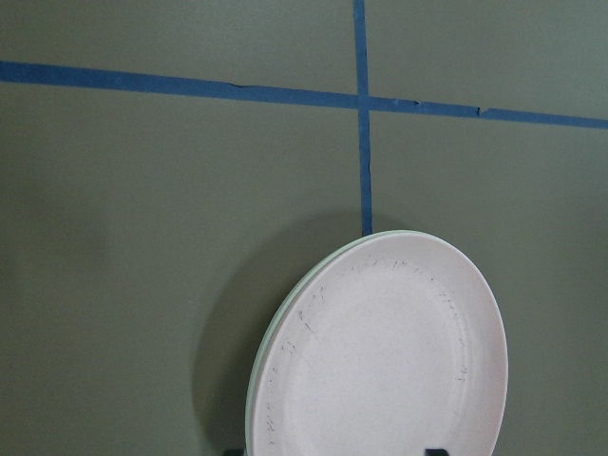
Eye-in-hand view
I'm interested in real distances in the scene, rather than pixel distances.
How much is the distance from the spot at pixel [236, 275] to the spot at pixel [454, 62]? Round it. approx 25 cm
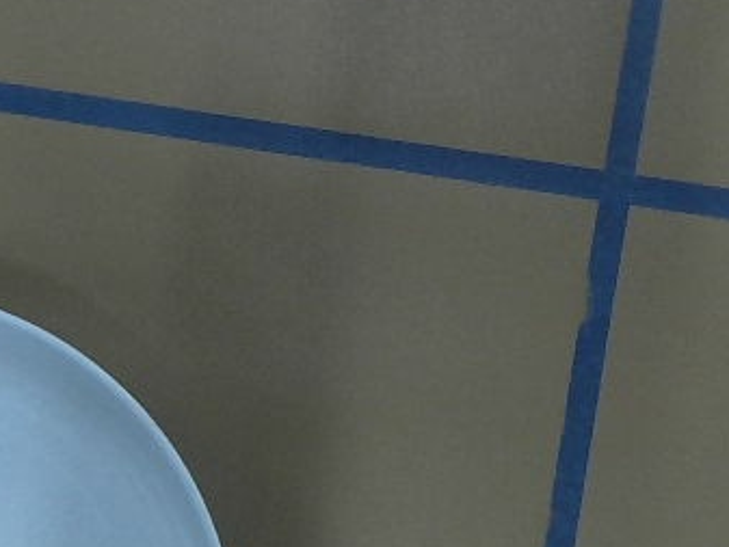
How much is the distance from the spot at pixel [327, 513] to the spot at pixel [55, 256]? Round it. approx 12 cm
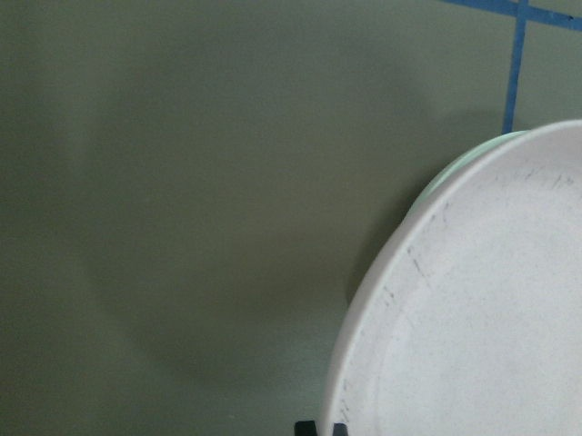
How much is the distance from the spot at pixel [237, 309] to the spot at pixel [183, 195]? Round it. approx 8 cm
